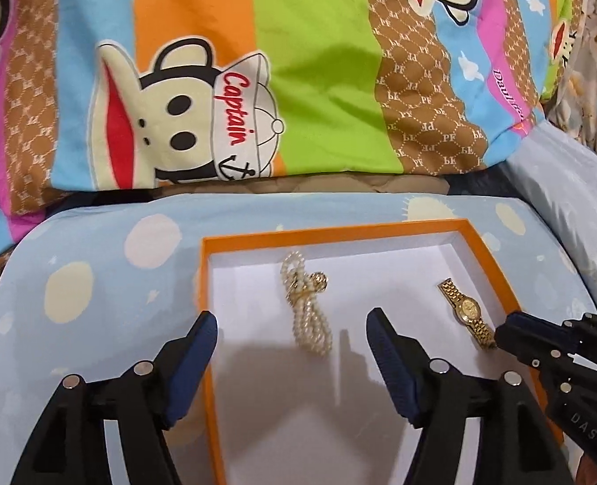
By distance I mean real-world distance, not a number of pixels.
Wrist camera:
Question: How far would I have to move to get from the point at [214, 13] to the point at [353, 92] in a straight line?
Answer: Approximately 186 millimetres.

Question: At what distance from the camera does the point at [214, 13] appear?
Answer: Approximately 199 millimetres.

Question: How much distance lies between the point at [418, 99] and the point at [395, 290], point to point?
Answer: Approximately 269 millimetres.

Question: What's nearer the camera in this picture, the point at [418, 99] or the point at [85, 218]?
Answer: The point at [85, 218].

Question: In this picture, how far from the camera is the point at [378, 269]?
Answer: Approximately 190 millimetres.

